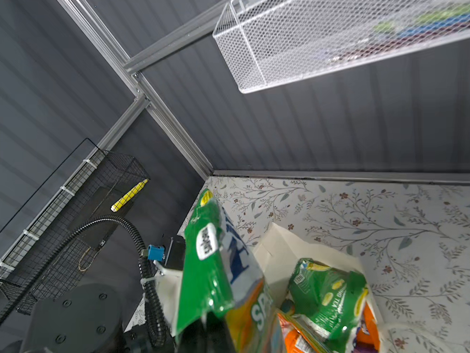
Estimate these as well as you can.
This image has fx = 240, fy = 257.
Input: Determine whether the green packet seen at (x=326, y=292) is wider than 19 cm. Yes or no?
Output: No
